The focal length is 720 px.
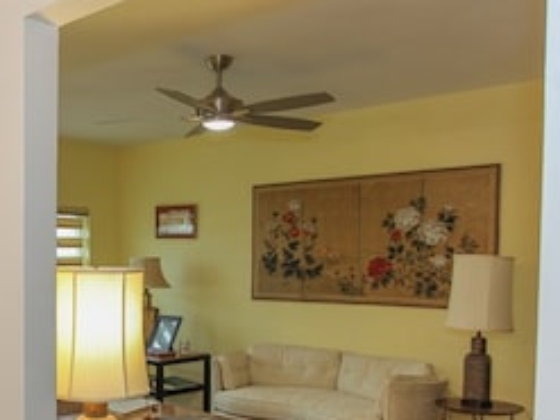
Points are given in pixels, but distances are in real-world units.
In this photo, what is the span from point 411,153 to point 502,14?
1.85 m

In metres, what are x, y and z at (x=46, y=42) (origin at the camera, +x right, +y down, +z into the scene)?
(-0.68, -0.49, 2.08)

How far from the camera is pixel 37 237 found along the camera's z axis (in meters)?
1.99

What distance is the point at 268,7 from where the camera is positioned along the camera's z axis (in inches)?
119

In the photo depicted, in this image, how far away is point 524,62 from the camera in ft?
13.8

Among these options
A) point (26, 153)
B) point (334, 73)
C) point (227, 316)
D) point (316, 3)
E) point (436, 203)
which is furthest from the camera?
point (227, 316)

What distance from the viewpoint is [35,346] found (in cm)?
195

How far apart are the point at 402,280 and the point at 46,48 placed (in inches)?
138

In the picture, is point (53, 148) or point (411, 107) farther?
point (411, 107)

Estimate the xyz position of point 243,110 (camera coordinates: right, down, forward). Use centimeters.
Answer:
(-20, -49, 373)

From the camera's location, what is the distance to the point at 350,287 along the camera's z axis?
5.31 m

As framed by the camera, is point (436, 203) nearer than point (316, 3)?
No

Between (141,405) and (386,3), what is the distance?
2.64m

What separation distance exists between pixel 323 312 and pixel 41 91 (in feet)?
12.2

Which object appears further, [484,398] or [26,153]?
[484,398]

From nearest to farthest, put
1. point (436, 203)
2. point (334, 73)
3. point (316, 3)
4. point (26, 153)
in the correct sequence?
point (26, 153) < point (316, 3) < point (334, 73) < point (436, 203)

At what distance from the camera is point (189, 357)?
18.2 feet

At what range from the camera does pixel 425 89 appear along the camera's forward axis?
15.7 feet

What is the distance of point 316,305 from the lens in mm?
5475

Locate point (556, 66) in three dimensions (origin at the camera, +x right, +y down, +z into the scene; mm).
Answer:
(375, -194, 1177)

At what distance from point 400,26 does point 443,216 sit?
73.5 inches

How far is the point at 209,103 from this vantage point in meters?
3.66

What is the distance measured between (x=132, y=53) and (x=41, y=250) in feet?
6.12
